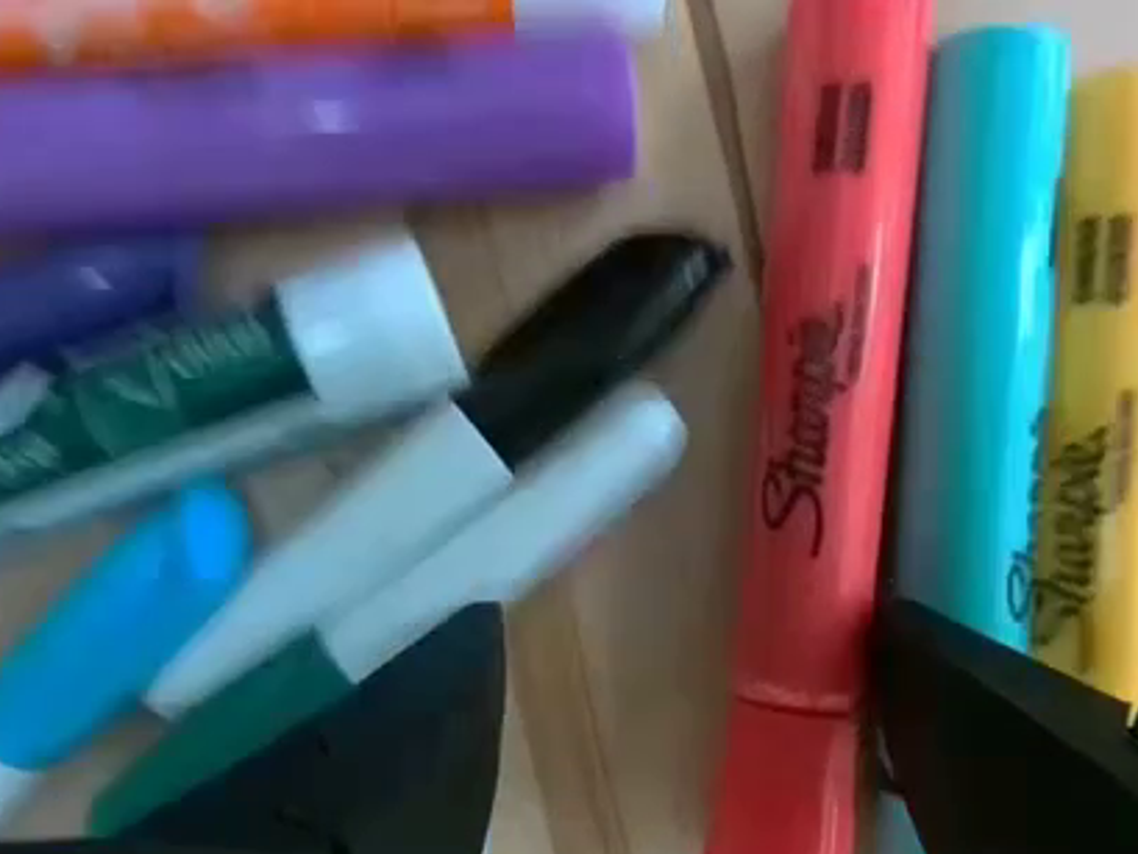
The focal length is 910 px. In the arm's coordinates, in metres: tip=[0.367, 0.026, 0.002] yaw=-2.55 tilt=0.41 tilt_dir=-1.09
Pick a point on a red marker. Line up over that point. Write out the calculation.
Red marker: at (794, 502)
Going straight down, the gripper lands at: (696, 639)
Offset right in the image ≈ 0.010 m
Offset up in the image ≈ 0.017 m
Image right, in the arm's axes = (cos(yaw), sin(yaw)) = (cos(-2.55), sin(-2.55)) = (-0.830, -0.558)
Image up, in the arm's axes = (-sin(yaw), cos(yaw)) = (0.558, -0.830)
Move = offset right × image right + offset up × image up = 0.010 × (-0.830, -0.558) + 0.017 × (0.558, -0.830) = (0.001, -0.020) m
Goal = tip + move = (0.367, 0.026) + (0.001, -0.020) = (0.368, 0.006) m
Length of the move = √(0.001² + (-0.020)²) = 0.02002 m
Lined up before the move (within 0.02 m)? 0.02002 ≥ 0.02, so no
